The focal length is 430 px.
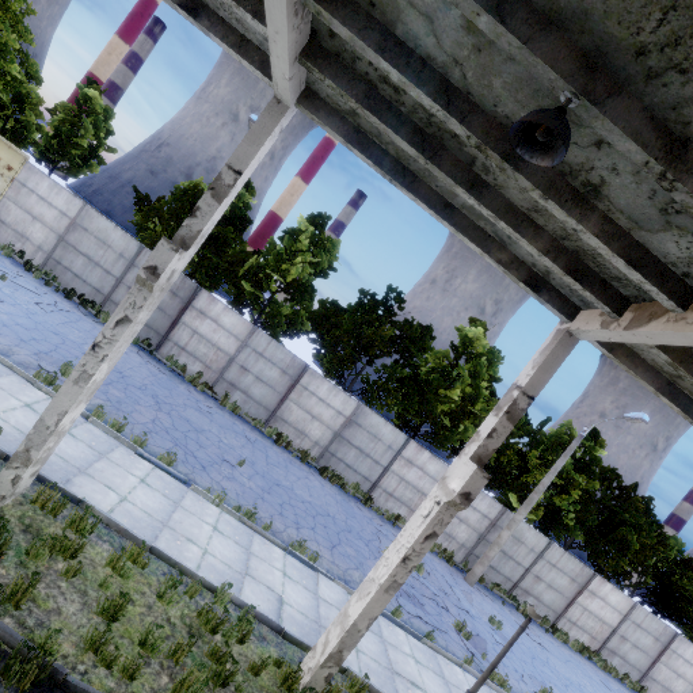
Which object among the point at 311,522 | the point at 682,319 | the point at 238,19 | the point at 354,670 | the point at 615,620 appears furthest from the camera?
the point at 615,620

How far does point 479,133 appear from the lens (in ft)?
16.6

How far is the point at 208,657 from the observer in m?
6.43

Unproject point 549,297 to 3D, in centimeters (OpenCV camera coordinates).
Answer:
(335, -78, 741)

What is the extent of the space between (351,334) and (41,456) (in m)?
15.4

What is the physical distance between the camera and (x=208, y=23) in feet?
21.6

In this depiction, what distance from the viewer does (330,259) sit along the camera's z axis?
2360 centimetres

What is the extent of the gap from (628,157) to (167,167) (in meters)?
88.8

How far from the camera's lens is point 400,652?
10379 mm

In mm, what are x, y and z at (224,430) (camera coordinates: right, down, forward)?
(-4757, 3288, 16424)

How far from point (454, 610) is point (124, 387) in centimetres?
1391

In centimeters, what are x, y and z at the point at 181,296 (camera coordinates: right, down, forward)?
(-752, -221, 1937)

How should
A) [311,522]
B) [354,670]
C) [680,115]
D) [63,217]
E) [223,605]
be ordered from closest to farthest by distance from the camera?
[680,115] → [223,605] → [354,670] → [311,522] → [63,217]

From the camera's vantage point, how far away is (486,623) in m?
16.5

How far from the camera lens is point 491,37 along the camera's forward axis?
3901 millimetres

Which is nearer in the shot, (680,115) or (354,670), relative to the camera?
(680,115)

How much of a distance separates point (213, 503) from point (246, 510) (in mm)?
918

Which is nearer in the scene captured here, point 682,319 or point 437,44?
point 437,44

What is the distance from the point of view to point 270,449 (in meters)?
18.2

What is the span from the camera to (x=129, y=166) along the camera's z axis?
79.3 m

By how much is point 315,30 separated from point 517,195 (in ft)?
10.9

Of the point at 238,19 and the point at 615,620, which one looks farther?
the point at 615,620

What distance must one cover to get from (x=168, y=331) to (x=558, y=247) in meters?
17.2
